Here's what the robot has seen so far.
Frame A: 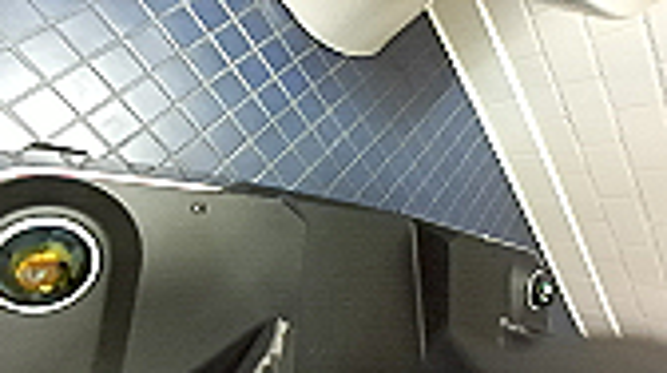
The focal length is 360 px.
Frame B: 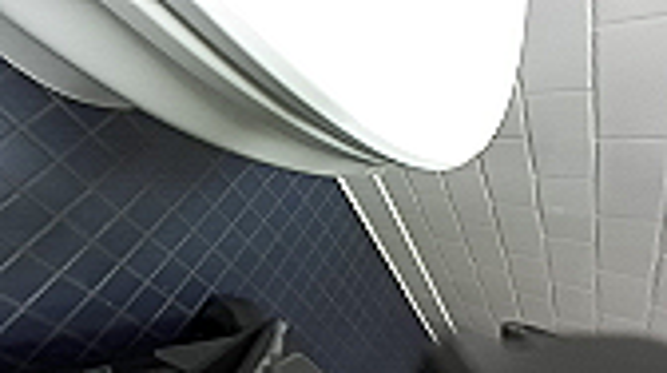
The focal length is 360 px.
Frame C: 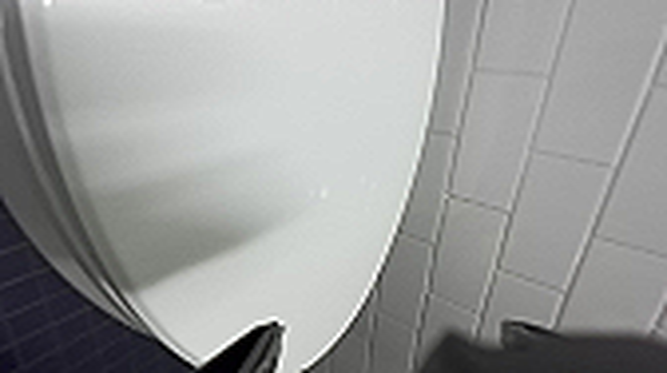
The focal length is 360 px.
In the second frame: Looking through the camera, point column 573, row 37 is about sixteen inches away.
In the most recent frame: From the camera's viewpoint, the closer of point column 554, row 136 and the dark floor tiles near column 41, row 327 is point column 554, row 136.
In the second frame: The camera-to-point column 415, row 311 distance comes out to forty-nine inches.
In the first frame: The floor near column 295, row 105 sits twenty-four inches from the camera.
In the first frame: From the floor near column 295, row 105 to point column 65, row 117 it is thirteen inches.
